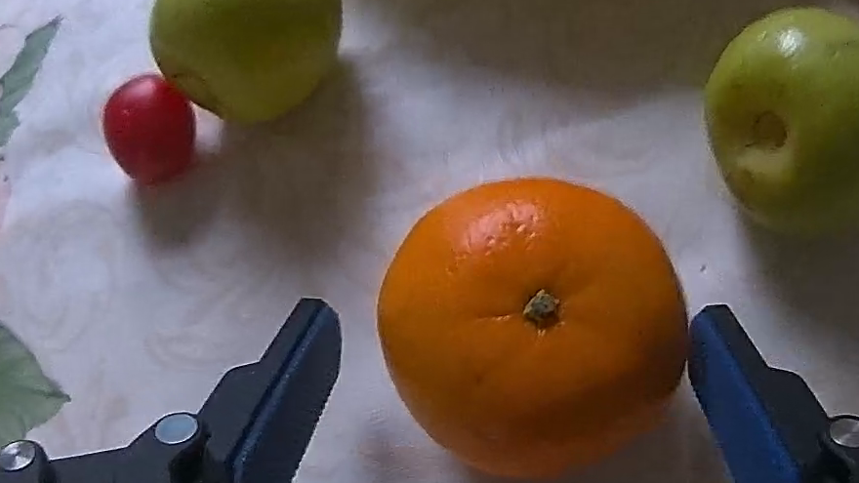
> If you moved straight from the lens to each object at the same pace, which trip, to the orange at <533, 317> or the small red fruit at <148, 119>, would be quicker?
the orange
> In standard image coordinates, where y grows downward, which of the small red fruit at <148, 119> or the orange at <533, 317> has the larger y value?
the orange
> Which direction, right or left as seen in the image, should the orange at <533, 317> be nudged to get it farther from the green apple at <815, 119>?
left
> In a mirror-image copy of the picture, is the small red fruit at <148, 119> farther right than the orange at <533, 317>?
yes
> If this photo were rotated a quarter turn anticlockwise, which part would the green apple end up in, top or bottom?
top
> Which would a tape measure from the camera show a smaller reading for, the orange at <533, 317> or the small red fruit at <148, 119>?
the orange
